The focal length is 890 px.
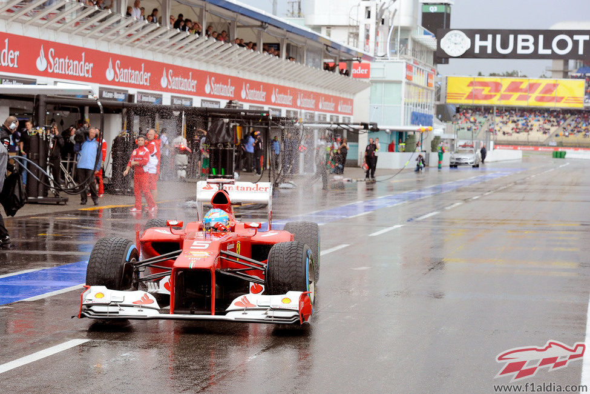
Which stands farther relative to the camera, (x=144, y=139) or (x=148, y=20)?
(x=148, y=20)

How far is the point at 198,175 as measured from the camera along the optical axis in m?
31.0

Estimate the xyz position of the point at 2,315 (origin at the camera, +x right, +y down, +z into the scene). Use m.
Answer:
(-2.71, 1.10, 8.22)

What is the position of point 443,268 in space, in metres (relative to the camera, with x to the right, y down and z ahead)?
(2.00, 0.96, 11.91)

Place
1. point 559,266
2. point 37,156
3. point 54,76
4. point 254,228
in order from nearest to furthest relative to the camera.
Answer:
point 254,228, point 559,266, point 37,156, point 54,76

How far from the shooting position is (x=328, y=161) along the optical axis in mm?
40594

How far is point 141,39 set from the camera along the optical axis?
2864cm

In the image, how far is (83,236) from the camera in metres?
15.1

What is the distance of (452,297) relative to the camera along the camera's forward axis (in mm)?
9516

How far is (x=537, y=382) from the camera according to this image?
6156mm

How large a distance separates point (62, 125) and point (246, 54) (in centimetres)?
1172

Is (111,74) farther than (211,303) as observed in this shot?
Yes

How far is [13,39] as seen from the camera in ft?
73.8

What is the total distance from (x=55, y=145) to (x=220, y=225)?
14.1 m

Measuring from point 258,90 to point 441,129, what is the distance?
42.4 m

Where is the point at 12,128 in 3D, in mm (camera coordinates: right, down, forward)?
(-5177, -1258, 16234)

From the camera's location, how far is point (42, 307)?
28.5 ft

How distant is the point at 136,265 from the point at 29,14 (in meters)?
16.8

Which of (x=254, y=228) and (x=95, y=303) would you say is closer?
(x=95, y=303)

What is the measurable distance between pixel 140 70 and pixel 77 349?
22937mm

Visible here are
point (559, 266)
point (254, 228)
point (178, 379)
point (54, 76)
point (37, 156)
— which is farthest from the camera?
point (54, 76)

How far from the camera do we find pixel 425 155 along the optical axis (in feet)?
208

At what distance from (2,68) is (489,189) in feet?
63.9
